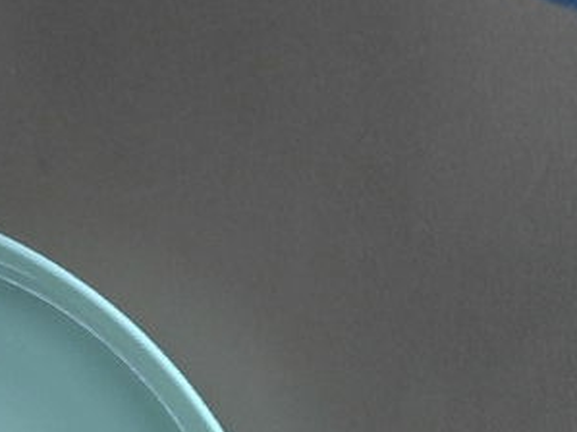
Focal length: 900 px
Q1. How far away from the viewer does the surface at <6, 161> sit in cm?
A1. 18

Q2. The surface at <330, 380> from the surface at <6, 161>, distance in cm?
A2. 8

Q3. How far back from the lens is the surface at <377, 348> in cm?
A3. 17

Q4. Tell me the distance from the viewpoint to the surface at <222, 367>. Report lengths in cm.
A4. 18

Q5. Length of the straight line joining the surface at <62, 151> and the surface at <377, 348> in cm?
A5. 7

